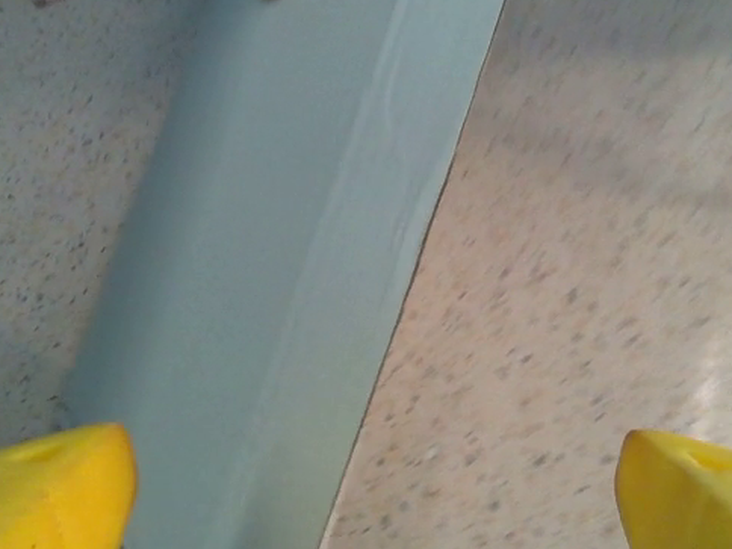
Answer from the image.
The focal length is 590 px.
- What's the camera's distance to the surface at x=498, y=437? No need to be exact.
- The depth of the surface at x=498, y=437 is 22 centimeters.
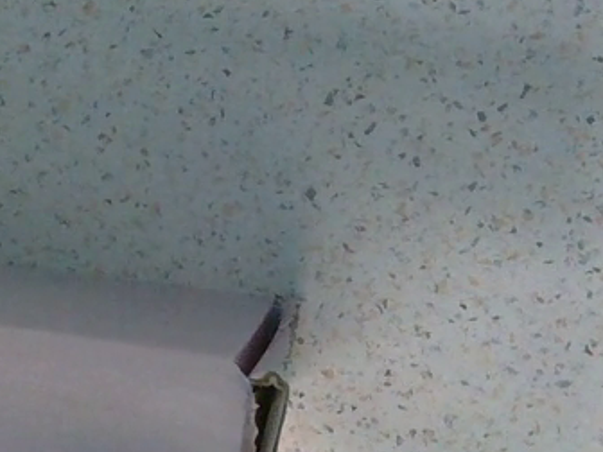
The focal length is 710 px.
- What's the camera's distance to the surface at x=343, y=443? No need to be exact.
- The depth of the surface at x=343, y=443 is 23 centimeters.
